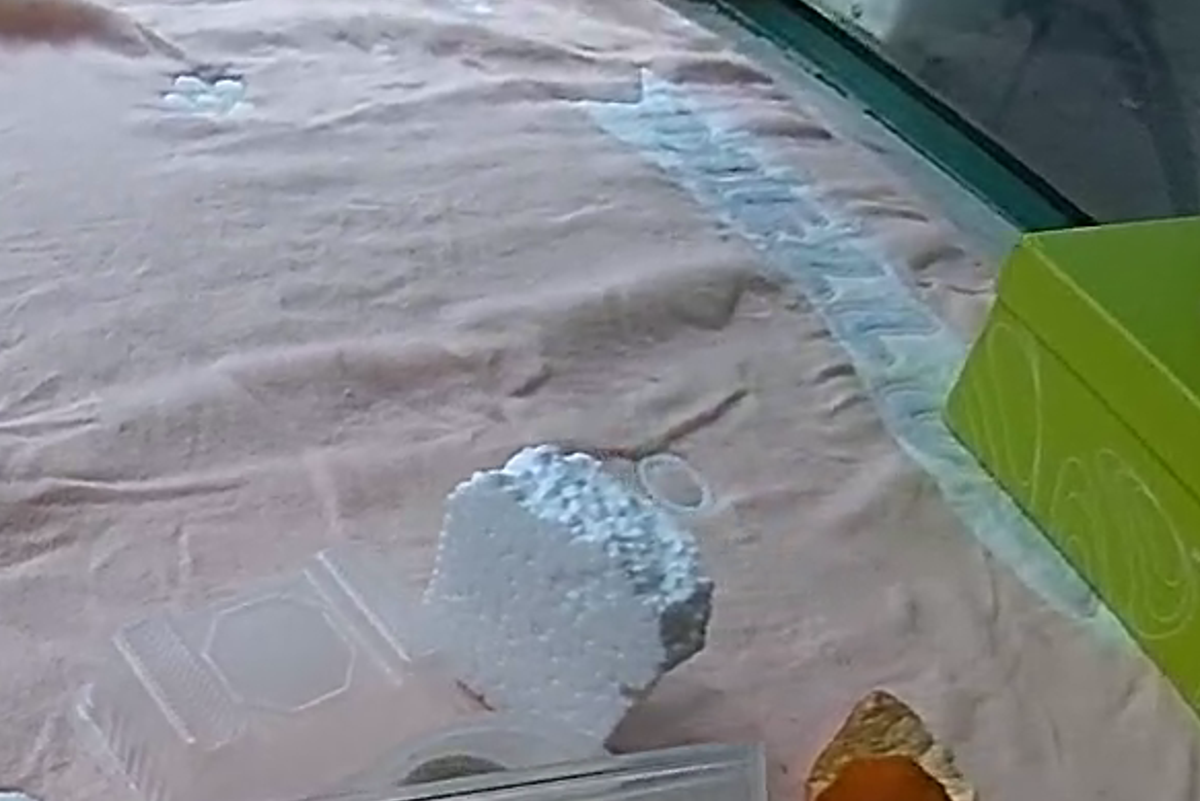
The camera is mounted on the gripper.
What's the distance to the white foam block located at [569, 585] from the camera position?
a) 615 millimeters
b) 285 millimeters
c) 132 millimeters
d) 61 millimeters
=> b
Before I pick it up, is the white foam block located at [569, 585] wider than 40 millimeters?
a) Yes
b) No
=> a
